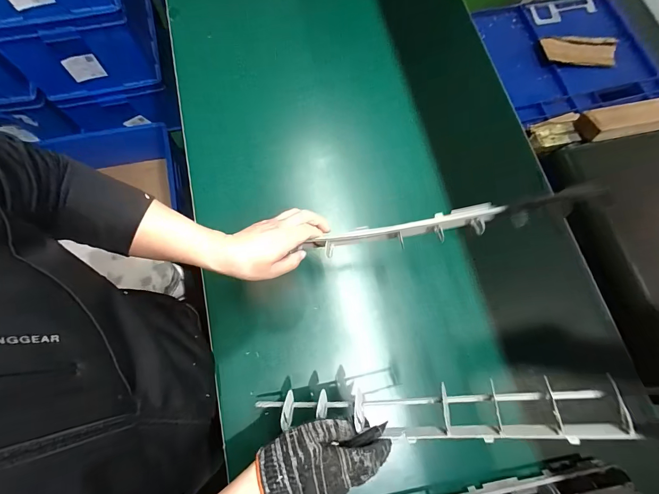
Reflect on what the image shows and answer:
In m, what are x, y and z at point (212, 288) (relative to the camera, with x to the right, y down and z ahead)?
(-0.165, 0.058, 0.465)

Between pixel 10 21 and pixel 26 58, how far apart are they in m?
0.132

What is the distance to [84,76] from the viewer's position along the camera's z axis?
45.83 inches

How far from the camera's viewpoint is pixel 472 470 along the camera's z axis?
44.6 cm

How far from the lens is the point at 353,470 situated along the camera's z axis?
314 mm

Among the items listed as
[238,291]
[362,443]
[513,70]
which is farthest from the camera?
[513,70]

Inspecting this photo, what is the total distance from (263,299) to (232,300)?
1.76 inches

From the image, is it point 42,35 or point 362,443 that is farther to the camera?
point 42,35

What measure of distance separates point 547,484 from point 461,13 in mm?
834

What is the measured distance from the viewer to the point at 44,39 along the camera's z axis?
101.9 centimetres

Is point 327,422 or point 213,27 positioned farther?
point 213,27

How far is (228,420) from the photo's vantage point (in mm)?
446

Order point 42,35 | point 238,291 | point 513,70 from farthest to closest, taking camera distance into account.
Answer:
point 42,35, point 513,70, point 238,291

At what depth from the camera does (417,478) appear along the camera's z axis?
0.443 m

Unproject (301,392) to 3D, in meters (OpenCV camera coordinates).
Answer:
(-0.040, 0.207, 0.465)

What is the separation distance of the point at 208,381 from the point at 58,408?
240 mm

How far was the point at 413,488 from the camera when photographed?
433 mm

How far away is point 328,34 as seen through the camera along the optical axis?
0.729 meters

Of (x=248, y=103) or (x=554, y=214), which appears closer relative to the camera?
(x=554, y=214)

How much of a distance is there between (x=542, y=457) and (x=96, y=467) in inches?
20.95

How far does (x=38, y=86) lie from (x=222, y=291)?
1.286 m

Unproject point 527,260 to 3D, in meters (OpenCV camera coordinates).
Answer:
(0.319, 0.021, 0.528)

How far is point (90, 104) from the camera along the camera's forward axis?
1.276m
